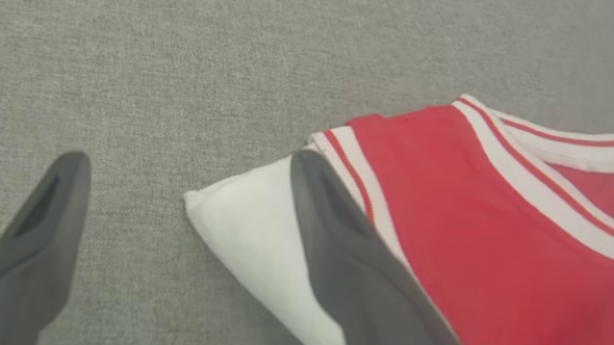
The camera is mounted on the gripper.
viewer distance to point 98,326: 15 cm.
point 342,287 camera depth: 8 cm.
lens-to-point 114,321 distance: 15 cm.
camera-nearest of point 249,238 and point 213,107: Point 249,238.
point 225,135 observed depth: 20 cm.
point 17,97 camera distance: 17 cm.
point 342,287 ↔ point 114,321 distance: 10 cm.
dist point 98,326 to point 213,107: 10 cm.
